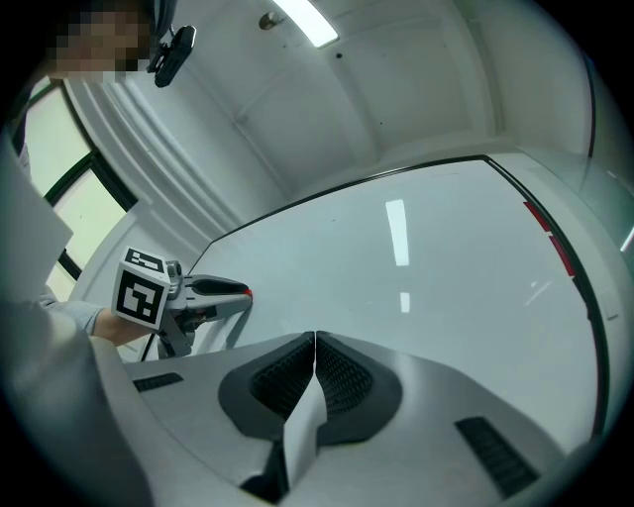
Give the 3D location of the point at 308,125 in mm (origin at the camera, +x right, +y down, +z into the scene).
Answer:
(-103, -1488, 1364)

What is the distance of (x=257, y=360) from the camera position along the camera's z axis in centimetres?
6.5

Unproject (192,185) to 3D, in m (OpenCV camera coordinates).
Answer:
(-0.876, -0.501, 0.808)

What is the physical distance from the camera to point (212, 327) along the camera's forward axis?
0.823 ft

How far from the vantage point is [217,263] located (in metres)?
0.470

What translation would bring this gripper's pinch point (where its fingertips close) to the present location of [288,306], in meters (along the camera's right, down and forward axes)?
(-0.032, 0.013, 0.087)

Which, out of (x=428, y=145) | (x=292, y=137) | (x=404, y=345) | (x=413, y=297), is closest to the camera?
(x=404, y=345)

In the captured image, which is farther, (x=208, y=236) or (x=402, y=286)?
(x=208, y=236)

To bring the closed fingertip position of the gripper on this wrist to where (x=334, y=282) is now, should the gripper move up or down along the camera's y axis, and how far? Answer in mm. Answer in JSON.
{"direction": "up", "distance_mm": 21}

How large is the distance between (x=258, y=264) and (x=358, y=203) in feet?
0.790

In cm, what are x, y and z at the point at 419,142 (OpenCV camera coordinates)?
(114.0, -129.0, 123.6)

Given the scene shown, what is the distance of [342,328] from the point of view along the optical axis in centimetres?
14.1

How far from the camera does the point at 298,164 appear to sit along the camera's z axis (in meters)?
1.773

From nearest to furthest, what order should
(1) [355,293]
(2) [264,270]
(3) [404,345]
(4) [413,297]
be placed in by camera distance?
(3) [404,345] < (4) [413,297] < (1) [355,293] < (2) [264,270]

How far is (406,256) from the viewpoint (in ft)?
0.505

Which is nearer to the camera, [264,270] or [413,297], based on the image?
[413,297]

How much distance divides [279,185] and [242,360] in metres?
2.207

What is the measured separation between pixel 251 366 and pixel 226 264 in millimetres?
431

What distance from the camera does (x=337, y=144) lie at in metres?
1.474

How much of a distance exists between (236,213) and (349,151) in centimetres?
140.9

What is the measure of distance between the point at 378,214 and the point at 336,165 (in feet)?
6.008

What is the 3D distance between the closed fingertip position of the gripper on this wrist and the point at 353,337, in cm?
5.2

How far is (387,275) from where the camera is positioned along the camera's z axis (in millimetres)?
152

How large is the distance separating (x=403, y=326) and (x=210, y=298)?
0.763 feet

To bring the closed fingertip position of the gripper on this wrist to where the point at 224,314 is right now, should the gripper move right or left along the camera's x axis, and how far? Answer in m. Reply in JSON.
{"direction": "left", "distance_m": 0.128}

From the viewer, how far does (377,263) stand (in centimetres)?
16.8

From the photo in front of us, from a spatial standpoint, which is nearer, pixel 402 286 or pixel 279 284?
pixel 402 286
